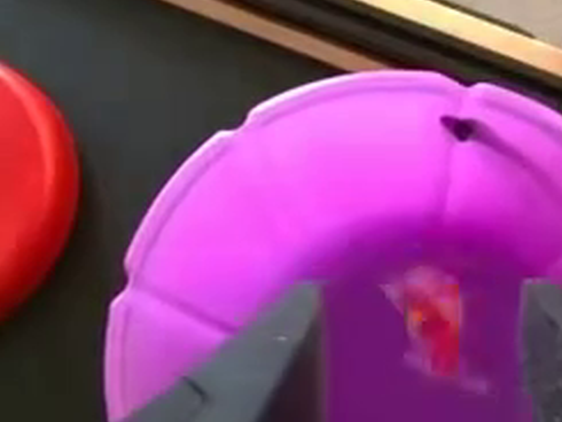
<question>For moving the purple basket located at x=395, y=230 to the red candy, state the direction in the image: up or down.</question>
<answer>Down</answer>
<question>To sit in the horizontal centre of the image, should the purple basket located at x=395, y=230 move right or left?</question>
<answer>Left</answer>
<question>Is the red candy too big across to fit between gripper fingers set to 5 centimeters? True or false?</question>
<answer>False</answer>
<question>camera fixed. does the red candy move left or right to get centred horizontally?</question>
<answer>Left</answer>
